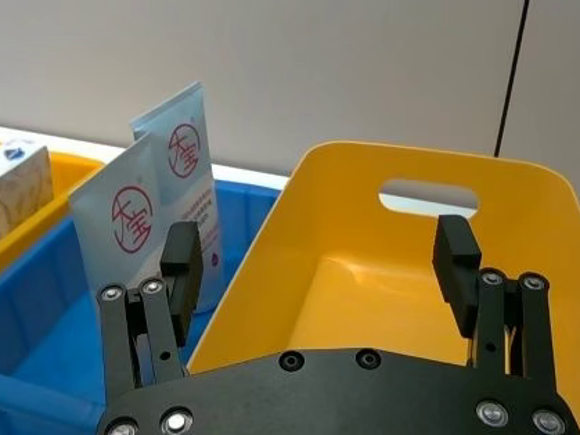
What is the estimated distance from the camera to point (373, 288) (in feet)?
1.436

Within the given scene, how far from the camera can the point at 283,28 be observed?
19.60 inches

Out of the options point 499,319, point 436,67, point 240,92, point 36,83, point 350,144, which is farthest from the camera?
point 36,83

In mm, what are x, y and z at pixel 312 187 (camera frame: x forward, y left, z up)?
(413, -17, 23)

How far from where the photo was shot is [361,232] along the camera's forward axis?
0.447 metres

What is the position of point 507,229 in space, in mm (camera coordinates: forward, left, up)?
(395, -159, -8)

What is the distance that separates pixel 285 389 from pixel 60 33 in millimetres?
600

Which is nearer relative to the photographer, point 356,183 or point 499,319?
point 499,319

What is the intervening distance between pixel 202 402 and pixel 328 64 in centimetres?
43.1

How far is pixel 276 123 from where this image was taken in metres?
0.567

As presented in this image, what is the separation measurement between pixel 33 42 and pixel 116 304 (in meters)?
0.579

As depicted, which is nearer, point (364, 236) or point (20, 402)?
point (20, 402)

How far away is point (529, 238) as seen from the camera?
1.258ft

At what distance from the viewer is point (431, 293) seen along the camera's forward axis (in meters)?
0.432

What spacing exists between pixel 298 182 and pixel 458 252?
0.226 metres

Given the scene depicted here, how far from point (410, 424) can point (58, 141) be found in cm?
69.2

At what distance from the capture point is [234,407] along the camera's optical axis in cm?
11.4

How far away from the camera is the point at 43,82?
2.156ft

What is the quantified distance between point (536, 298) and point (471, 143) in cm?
36.7

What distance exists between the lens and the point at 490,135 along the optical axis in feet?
1.579

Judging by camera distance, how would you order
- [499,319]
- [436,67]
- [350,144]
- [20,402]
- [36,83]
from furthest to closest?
[36,83] > [436,67] > [350,144] > [20,402] > [499,319]

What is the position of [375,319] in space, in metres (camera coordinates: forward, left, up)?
(0.412, -0.064, -0.076)

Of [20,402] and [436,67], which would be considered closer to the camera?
[20,402]
